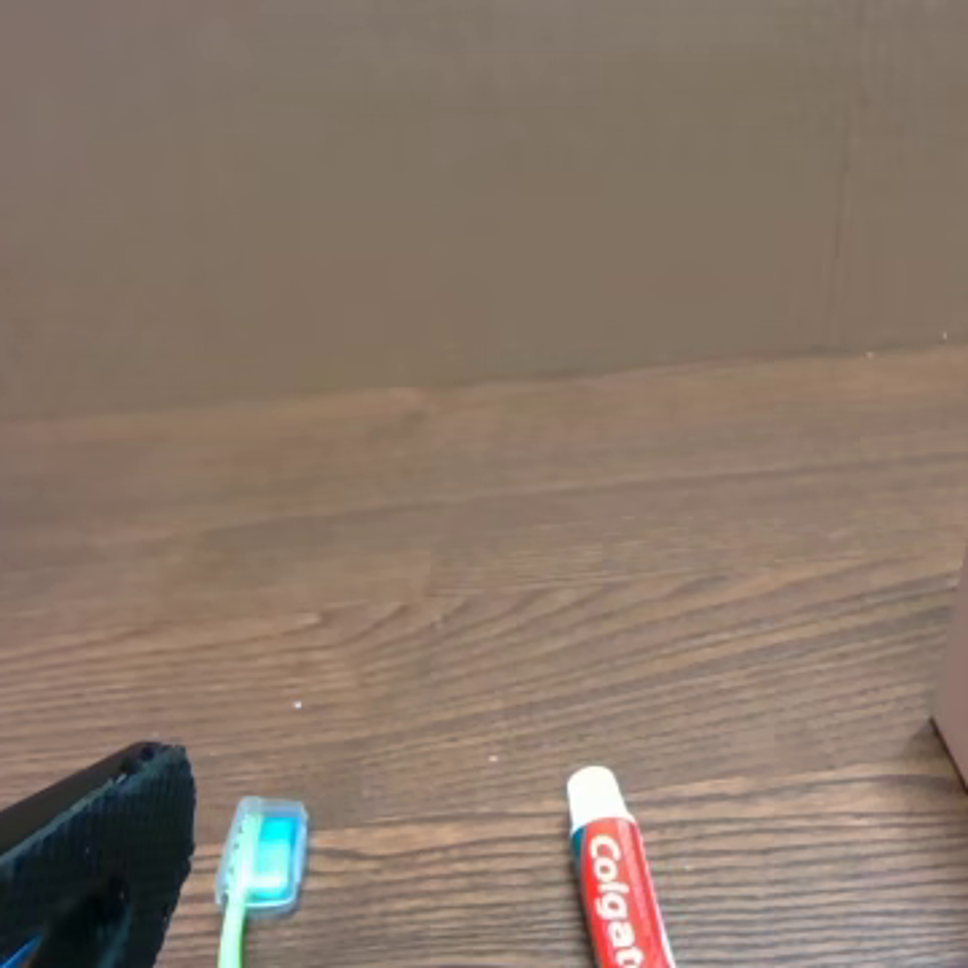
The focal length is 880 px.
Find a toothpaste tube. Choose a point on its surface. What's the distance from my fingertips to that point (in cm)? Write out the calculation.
Where the fingertips would meet: pixel (596, 795), depth ≈ 9.5 cm
Toothpaste tube: pixel (622, 883), depth ≈ 24.7 cm
Ahead = object depth - fingertip depth = 24.7 - 9.5 = 15.2 cm
Right of the fingertips ≈ 0.6 cm
Down from the fingertips ≈ 7.9 cm
Distance = √(ahead² + right² + down²) = √(15.2² + 0.6² + 7.9²) = 17.1 cm
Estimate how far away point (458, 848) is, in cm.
28.4
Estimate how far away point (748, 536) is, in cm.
43.4
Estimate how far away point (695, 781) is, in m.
0.30
